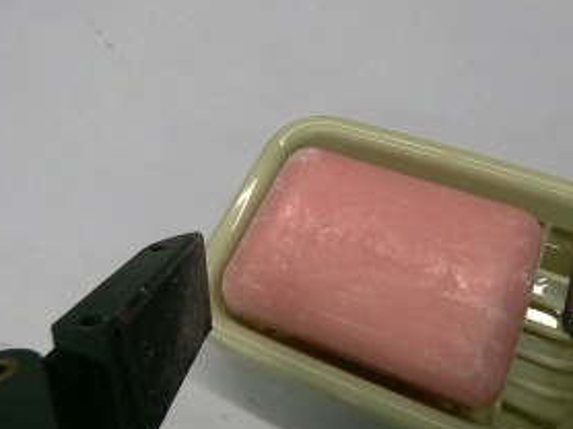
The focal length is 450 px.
Let's figure out how wide the pink soap bar is. In meters, please. Digits only.
0.051
depth of the pink soap bar
In meters, please. Digits only.
0.115
Give me the longest visible dimension of the pink soap bar. In meters, please. Digits only.
0.075
